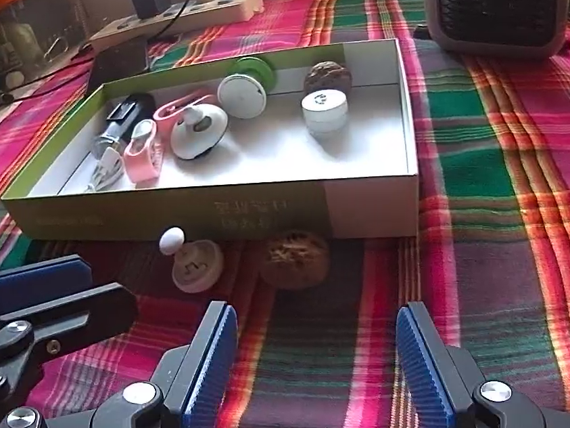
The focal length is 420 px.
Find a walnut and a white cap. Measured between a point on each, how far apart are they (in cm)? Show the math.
Walnut: at (295, 259), depth ~ 15.7 cm
White cap: at (324, 108), depth ~ 23.5 cm
Difference in the image plane ~ 7.7 cm
Depth difference = 23.5 - 15.7 = 7.8 cm
Straight-line distance = sqrt(difference in the image plane**2 + depth difference**2) = sqrt(7.7**2 + 7.8**2) = 11.0 cm
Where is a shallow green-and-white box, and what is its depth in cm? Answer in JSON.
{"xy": [370, 158], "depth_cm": 22.5}
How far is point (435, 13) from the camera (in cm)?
28.9
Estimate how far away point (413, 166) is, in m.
0.161
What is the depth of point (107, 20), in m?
0.636
